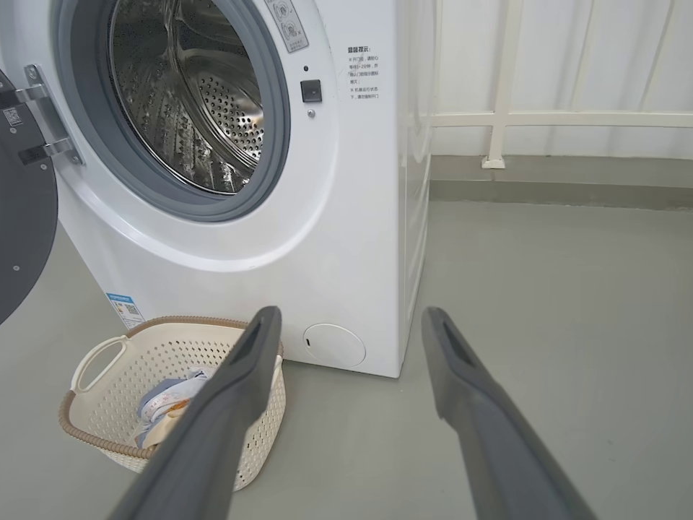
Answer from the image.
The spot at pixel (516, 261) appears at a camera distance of 84.1 cm.
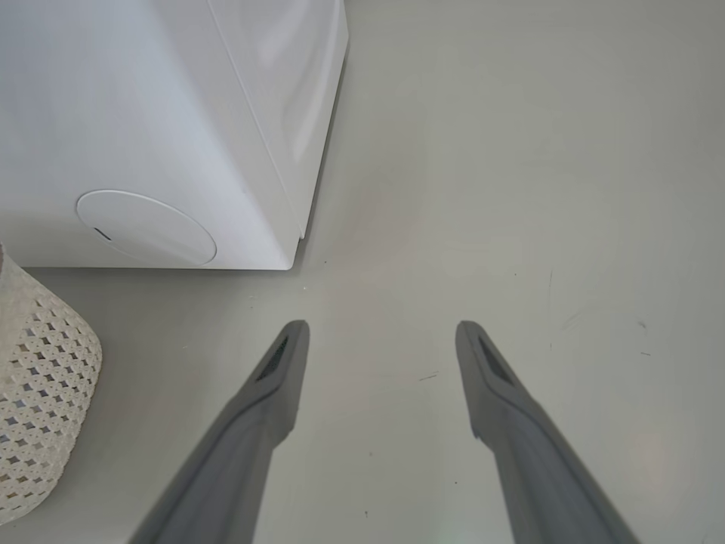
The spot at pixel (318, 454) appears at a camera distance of 27.9 cm.
